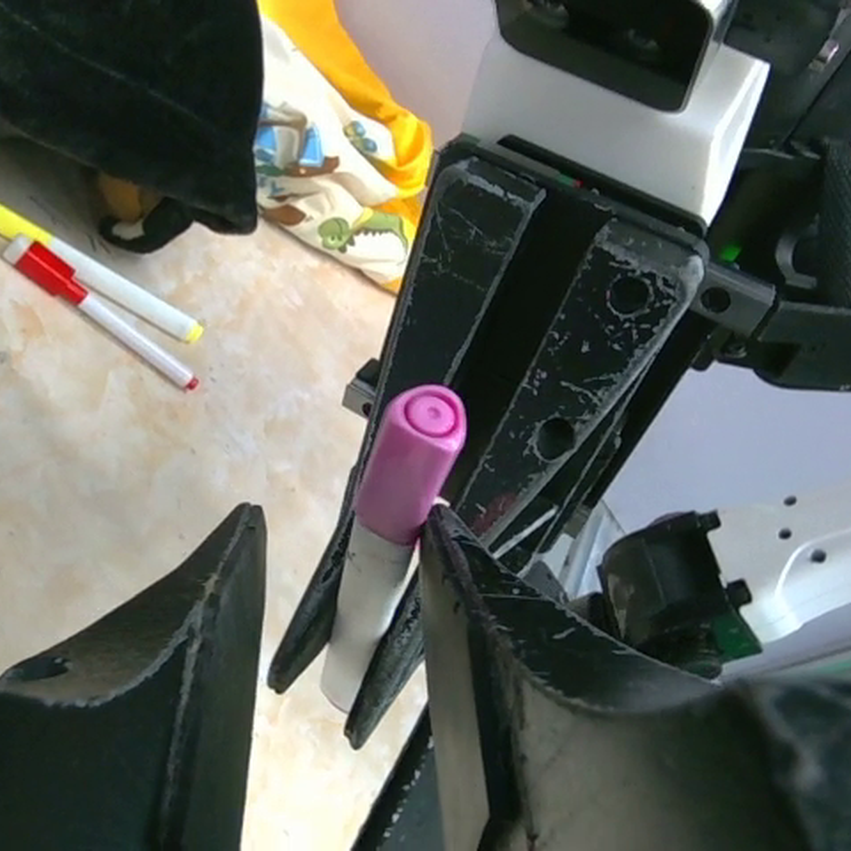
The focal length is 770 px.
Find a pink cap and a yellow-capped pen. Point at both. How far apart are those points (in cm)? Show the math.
Pink cap: pixel (419, 442), depth ≈ 11.7 cm
Yellow-capped pen: pixel (6, 222), depth ≈ 35.4 cm
Offset in the image plane ≈ 19.3 cm
Depth offset = 35.4 - 11.7 = 23.7 cm
Straight-line distance = sqrt(offset in the image plane^2 + depth offset^2) = sqrt(19.3^2 + 23.7^2) = 30.6 cm
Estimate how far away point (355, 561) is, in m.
0.15
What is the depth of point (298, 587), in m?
0.39
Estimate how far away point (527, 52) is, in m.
0.16
